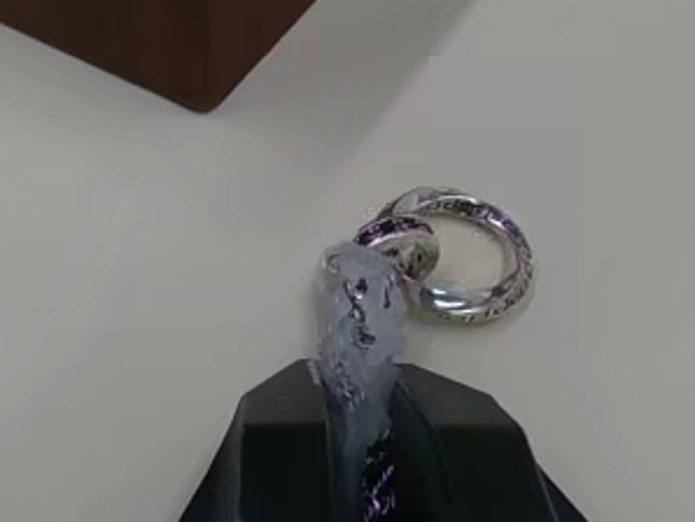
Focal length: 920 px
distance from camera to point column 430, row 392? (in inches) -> Somewhere near 3.5 inches.
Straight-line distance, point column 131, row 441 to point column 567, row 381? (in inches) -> ~2.0 inches
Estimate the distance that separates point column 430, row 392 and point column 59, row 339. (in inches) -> Roughly 1.8 inches.
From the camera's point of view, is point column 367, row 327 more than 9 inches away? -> No
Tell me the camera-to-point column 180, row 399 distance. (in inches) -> That's 4.0 inches.
